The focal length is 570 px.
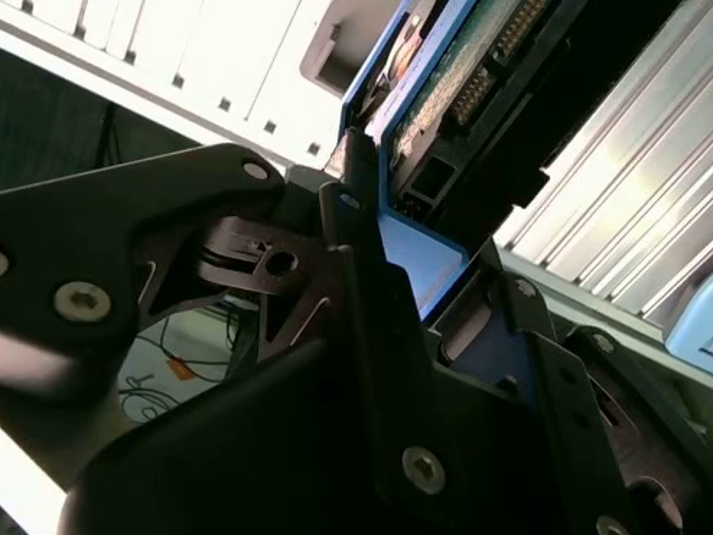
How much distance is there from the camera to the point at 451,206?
0.448 feet

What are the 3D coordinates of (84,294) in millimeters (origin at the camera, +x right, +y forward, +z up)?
(-34, 72, -3)

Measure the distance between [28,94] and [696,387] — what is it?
6.509ft

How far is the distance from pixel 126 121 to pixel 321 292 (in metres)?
1.34

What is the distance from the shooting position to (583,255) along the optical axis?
521 millimetres

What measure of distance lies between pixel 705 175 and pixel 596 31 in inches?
17.08

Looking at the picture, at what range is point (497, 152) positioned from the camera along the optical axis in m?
0.13

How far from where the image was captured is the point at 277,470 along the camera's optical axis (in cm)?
6.8

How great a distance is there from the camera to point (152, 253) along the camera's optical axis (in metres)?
0.09

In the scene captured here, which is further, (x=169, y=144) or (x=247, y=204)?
(x=169, y=144)

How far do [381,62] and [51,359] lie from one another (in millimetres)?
193

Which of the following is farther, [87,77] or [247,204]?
[87,77]

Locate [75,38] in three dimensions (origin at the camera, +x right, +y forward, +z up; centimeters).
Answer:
(-21.5, 42.8, 17.6)

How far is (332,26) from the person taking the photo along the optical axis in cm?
40.4

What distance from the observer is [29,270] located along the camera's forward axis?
0.236ft

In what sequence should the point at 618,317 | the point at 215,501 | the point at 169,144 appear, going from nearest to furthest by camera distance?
1. the point at 215,501
2. the point at 618,317
3. the point at 169,144

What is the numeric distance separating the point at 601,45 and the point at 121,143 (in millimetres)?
1375

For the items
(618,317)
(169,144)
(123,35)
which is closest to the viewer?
(123,35)

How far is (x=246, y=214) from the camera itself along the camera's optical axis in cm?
10.7

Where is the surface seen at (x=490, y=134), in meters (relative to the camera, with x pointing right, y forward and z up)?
(0.030, 0.127, 0.030)

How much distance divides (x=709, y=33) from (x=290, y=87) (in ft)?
1.03

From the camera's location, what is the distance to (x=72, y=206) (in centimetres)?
8.4

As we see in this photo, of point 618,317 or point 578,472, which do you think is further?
point 618,317
